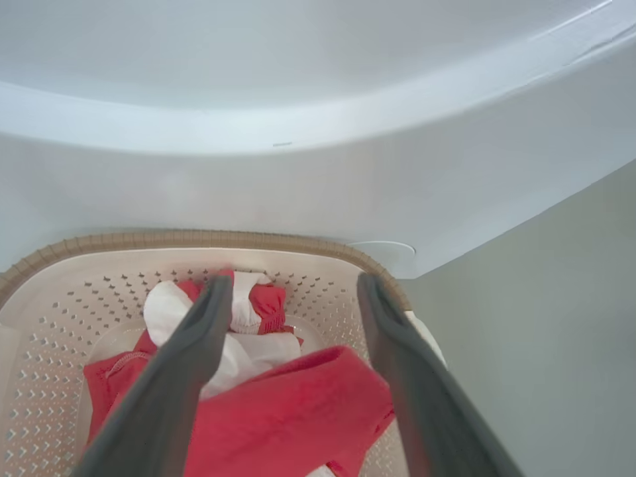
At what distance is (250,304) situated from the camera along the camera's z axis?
0.256 meters

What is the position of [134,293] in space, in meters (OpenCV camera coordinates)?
(-0.151, 0.046, 0.254)

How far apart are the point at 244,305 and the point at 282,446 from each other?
0.106 meters

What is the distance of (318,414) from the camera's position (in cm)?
18.3

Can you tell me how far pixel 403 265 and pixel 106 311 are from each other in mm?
261

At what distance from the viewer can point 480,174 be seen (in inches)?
7.37

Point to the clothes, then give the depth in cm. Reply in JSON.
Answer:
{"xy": [295, 411], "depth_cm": 18.2}

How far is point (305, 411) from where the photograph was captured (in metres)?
0.182

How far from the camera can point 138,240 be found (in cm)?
21.7

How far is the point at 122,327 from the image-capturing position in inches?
10.78

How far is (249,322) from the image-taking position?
24.9 cm

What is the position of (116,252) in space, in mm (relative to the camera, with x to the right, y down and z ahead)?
(-143, 10, 219)

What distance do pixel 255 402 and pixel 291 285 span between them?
0.396 ft

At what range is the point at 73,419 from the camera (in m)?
0.234
